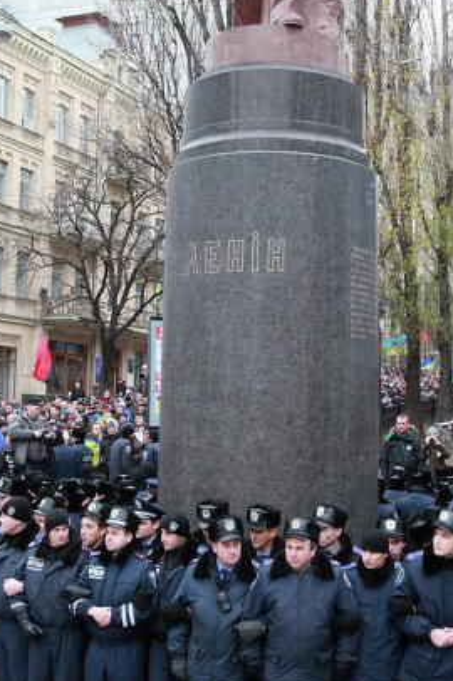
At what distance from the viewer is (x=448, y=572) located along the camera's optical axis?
5372mm

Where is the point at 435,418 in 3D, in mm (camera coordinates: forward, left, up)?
(30648, -6540, -2443)

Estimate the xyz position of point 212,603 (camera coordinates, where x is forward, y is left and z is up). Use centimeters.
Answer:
(555, 7, -145)

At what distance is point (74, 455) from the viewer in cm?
1451

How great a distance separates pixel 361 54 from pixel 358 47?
164 mm

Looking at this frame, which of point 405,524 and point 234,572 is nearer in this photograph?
point 234,572

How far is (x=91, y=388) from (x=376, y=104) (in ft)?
93.3

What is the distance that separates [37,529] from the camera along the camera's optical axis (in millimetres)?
6802

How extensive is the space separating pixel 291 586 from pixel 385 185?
17331 mm

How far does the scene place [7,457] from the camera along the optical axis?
15.1 meters

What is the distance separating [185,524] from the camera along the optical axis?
6066mm

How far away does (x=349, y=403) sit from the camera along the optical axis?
7.05 metres

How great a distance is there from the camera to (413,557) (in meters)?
5.57

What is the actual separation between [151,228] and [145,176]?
9.94 m

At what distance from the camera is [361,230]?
24.3ft

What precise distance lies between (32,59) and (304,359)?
3833 cm

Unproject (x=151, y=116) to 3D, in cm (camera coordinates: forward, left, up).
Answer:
(2156, 163, 491)

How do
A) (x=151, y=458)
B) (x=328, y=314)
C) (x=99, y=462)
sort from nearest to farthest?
(x=328, y=314) < (x=151, y=458) < (x=99, y=462)

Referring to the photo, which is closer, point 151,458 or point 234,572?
point 234,572

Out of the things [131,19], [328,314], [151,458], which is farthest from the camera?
[131,19]

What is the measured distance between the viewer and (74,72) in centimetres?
4466

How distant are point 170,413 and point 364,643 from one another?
247 cm

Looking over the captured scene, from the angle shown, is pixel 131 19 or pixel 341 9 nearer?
pixel 341 9
